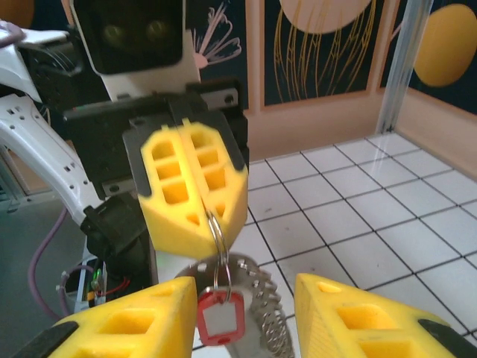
The up/down move of the end effector in its own frame that lines it up with the red-tagged key at (220, 317) is 3.1 cm down.
